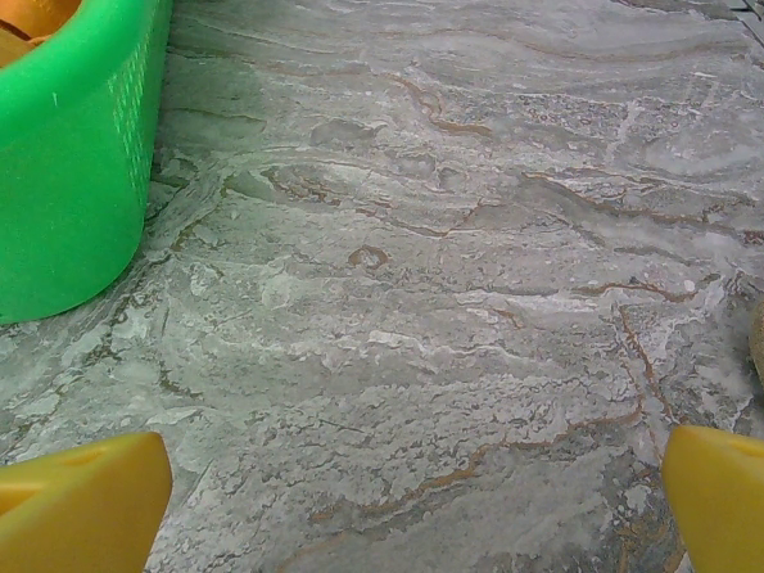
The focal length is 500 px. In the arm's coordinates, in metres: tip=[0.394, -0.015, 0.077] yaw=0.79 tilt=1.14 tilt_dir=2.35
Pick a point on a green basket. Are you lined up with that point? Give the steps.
Green basket: pixel (81, 96)
Spot straight below the gripper: (414, 530)
Error right in the image ≈ -0.074 m
Error up in the image ≈ 0.068 m
Image right, in the arm's axes = (cos(yaw), sin(yaw)) = (cos(0.79), sin(0.79)) = (0.704, 0.710)
Image up, in the arm's axes = (-sin(yaw), cos(yaw)) = (-0.710, 0.704)
Move = error right * image right + error up * image up = -0.074 * (0.704, 0.710) + 0.068 * (-0.710, 0.704) = (-0.100, -0.005) m
Target = tip + move = (0.394, -0.015) + (-0.100, -0.005) = (0.294, -0.020) m
Length of the move = sqrt((-0.100)^2 + (-0.005)^2) = 0.100 m
Lined up (within 0.02 m)? 0.100 >= 0.02, so no
